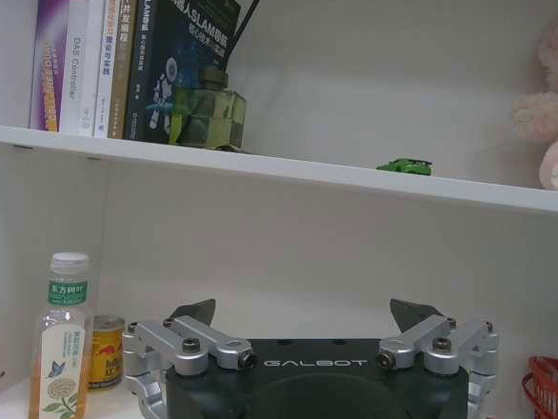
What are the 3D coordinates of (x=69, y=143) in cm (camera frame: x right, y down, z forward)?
(-23.0, -7.3, 41.2)

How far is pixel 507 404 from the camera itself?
1.868ft

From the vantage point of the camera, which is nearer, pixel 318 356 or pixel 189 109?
pixel 318 356

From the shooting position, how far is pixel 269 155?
62.0 cm

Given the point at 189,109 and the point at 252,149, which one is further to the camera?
the point at 252,149

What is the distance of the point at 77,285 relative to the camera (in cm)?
44.7

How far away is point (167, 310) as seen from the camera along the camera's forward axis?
2.131 ft

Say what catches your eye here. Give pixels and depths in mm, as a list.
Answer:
- green car [405,165]: 421 mm

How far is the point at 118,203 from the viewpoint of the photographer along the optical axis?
25.99 inches

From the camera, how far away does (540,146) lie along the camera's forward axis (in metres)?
0.549

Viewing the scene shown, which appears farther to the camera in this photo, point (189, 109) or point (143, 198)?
point (143, 198)

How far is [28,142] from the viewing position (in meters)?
0.424

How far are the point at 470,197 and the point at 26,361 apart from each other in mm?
613

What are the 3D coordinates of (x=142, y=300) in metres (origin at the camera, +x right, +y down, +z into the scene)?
(-0.242, 0.161, 0.656)

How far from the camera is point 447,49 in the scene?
57.1 centimetres

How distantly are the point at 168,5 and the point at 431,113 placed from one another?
1.324 feet

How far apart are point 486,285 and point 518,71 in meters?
0.327

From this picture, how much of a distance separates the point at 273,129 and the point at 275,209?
0.130 m
